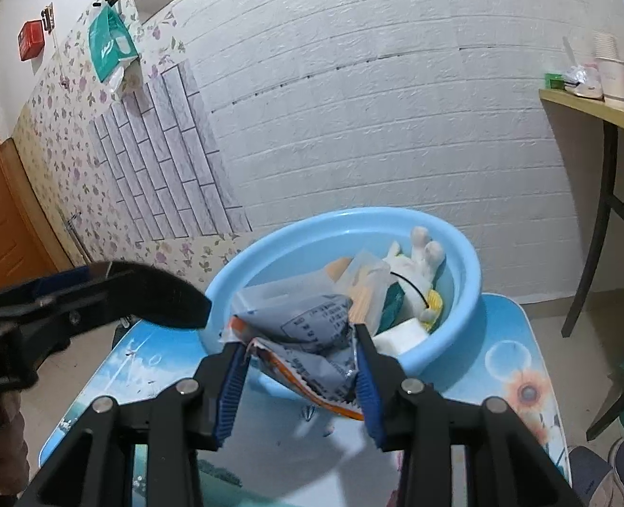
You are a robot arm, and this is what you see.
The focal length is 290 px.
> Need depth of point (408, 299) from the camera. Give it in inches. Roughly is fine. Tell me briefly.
That's 10 inches.
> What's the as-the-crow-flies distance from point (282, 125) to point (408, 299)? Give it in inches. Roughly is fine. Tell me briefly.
About 24 inches.
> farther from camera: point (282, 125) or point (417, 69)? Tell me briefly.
The more distant is point (282, 125).
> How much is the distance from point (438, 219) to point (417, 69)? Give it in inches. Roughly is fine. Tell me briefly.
About 19 inches.
